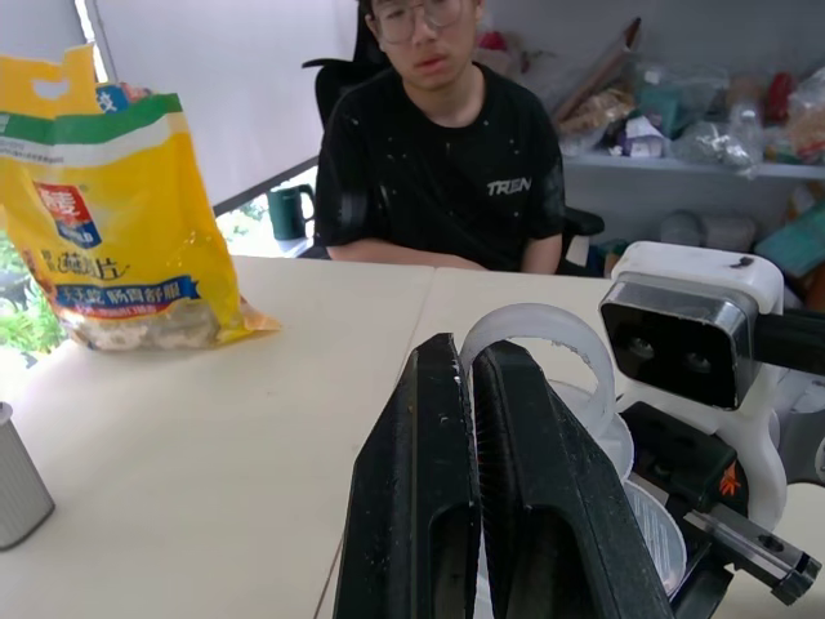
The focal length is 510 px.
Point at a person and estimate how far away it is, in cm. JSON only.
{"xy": [438, 154], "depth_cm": 86.7}
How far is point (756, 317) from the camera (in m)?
0.14
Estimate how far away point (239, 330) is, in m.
0.52
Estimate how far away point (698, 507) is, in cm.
14.7
